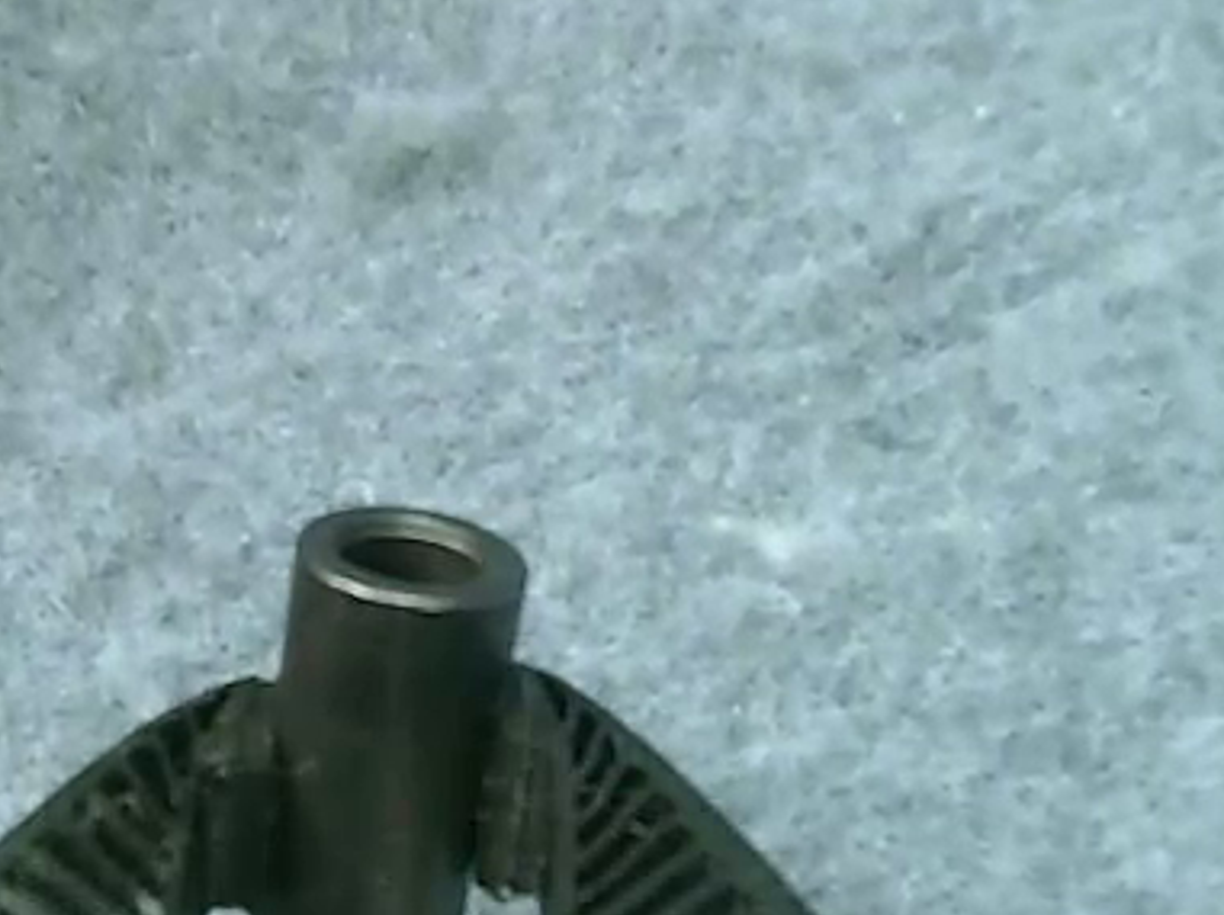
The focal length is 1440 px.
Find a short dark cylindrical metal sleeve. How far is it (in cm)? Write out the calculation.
Position in the image: (406, 601)
Opposite edges: (272, 723), (483, 766)
Size in the image = sqrt((483 - 272)^2 + (766 - 723)^2) = 215 px
Real size: about 1.7 cm
Depth = focal length * real size / size in the image = 1440 * 1.7 / 215 = 11.4 cm
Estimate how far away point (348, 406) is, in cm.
15.7
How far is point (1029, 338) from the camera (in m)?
0.143
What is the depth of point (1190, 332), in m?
0.140
